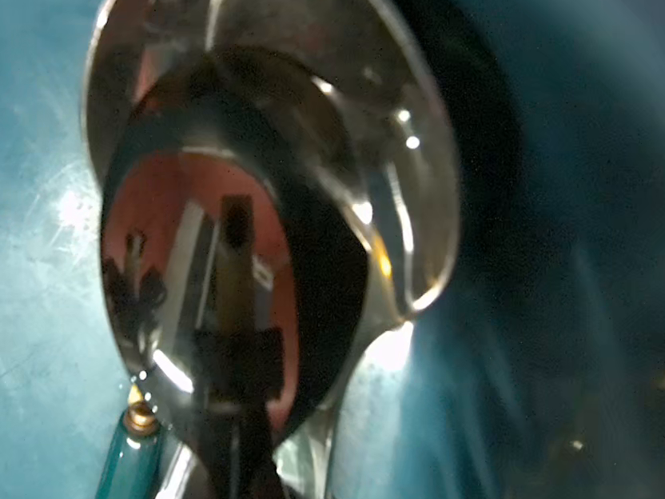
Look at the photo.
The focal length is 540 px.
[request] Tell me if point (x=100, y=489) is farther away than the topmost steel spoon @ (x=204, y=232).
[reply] yep
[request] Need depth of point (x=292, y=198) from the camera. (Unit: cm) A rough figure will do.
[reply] I'd say 8 cm.
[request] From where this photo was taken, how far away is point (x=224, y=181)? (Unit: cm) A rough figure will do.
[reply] It's roughly 7 cm from the lens.
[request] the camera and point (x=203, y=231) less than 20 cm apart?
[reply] yep
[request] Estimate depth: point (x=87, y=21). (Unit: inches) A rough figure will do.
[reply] About 4 in from the camera.
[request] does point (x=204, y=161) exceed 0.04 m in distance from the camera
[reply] yep
